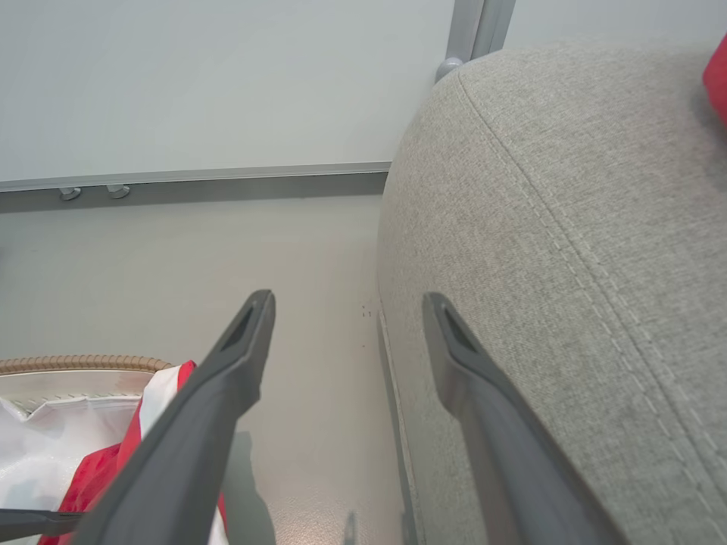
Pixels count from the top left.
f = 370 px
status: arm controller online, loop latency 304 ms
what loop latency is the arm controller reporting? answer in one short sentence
the loop latency is 304 ms.
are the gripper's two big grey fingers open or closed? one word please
open
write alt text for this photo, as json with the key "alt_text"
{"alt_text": "a grey two-fingered gripper beside a rounded grey upholstered piece, with red and white fabric in a lined basket at lower left"}
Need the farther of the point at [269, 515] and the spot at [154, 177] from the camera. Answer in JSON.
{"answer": "spot at [154, 177]"}
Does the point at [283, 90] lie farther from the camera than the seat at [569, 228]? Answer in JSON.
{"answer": true}
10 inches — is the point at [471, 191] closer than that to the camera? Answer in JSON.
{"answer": true}
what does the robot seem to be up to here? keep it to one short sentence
it seems to be picking up red fabric items and putting them in a lined basket.
